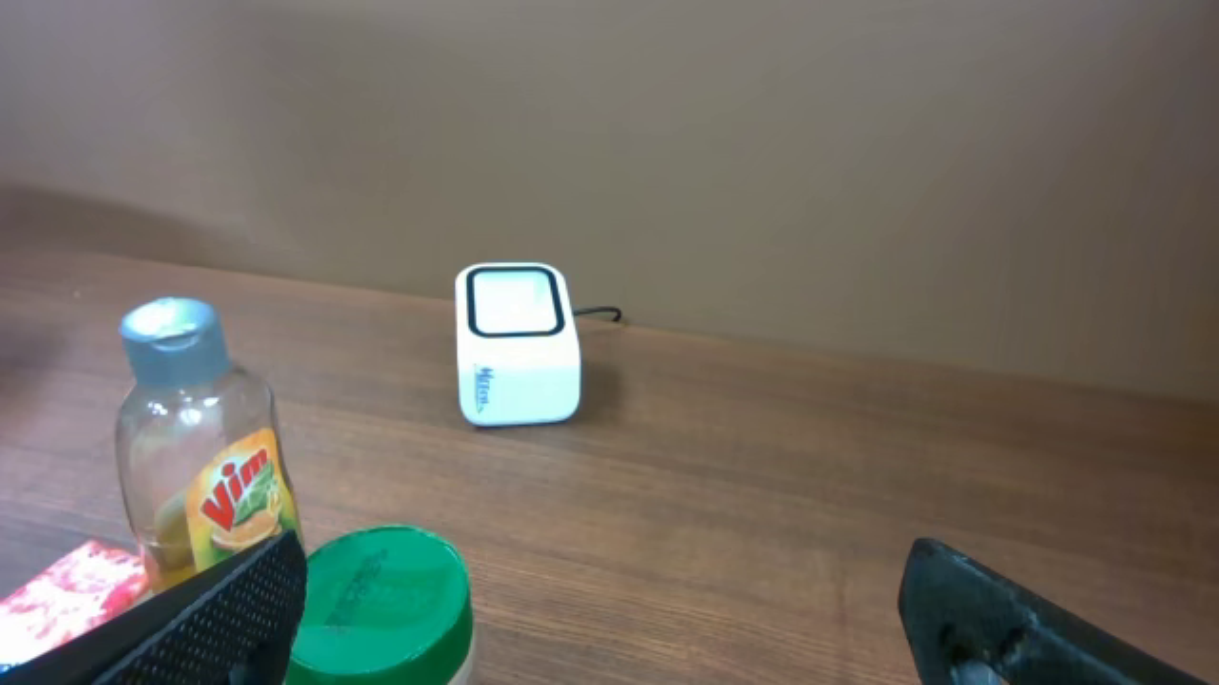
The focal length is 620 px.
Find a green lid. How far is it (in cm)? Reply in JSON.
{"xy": [387, 625], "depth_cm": 20.3}
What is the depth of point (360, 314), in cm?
62.5
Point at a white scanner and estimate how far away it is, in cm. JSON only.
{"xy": [519, 343], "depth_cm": 44.8}
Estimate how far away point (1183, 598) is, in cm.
34.5
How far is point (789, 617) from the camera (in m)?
0.317
